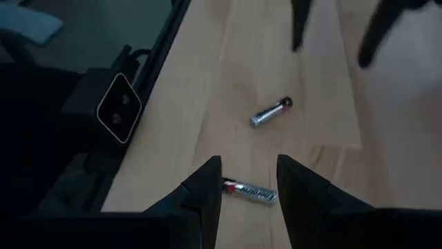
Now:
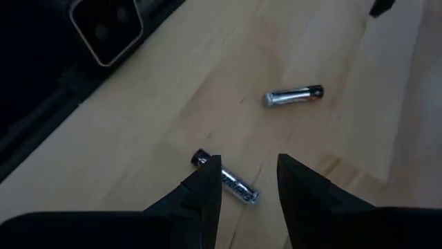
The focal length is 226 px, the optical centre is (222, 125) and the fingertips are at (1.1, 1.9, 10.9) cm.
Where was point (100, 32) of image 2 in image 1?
[115, 118]
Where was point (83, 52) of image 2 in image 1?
[107, 138]
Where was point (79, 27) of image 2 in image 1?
[103, 121]
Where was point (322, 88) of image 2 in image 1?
[289, 98]
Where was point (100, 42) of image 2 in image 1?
[117, 126]
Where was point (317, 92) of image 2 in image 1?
[287, 102]
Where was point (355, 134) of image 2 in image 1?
[327, 123]
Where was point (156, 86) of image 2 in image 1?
[167, 141]
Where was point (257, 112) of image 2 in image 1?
[249, 133]
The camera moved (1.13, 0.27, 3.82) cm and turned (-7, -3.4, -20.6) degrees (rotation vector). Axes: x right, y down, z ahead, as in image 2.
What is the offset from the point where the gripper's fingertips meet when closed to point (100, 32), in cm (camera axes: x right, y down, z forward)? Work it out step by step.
In image 1: (115, 118)
Lens distortion: small
With the camera's turn undone = (115, 118) rotated by (7, 3.4, 20.6) degrees = (143, 56)
Shift in x = 143 - 100 = 43 px
Pixels from centre = 143 - 222 = -79 px
Depth = (focal length * move right - pixels from centre * move ahead) / shift = (226 * 1.13 - (-79) * 3.82) / 43 = (255.38 - (-301.78)) / 43 = 557.16 / 43 = 13.0 cm
Right of the camera = (x - centre x) * depth / focal length = (100 - 222) * 13.0 / 226 = -7.0 cm
Down from the camera = (y - centre y) * depth / focal length = (32 - 125) * 13.0 / 226 = -5.3 cm
Offset = (right, down, depth) - fingertips = (-7.0, -5.3, 13.0) - (1.1, 1.9, 10.9) = (-8.1, -7.2, 2.1) cm
Between the fingers? no
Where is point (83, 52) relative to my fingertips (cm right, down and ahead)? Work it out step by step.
In image 1: (107, 138)
Lens distortion: small
With the camera's turn undone = (107, 138) rotated by (7, 3.4, 20.6) degrees = (130, 73)
Shift in x = 130 - 83 = 47 px
Pixels from centre = 130 - 222 = -92 px
Depth = (focal length * move right - pixels from centre * move ahead) / shift = (226 * 1.13 - (-92) * 3.82) / 47 = (255.38 - (-351.44)) / 47 = 606.82 / 47 = 12.9 cm
Right of the camera = (x - centre x) * depth / focal length = (83 - 222) * 12.9 / 226 = -7.9 cm
Down from the camera = (y - centre y) * depth / focal length = (52 - 125) * 12.9 / 226 = -4.2 cm
Offset = (right, down, depth) - fingertips = (-7.9, -4.2, 12.9) - (1.1, 1.9, 10.9) = (-9.0, -6.1, 2.0) cm
Between the fingers? no
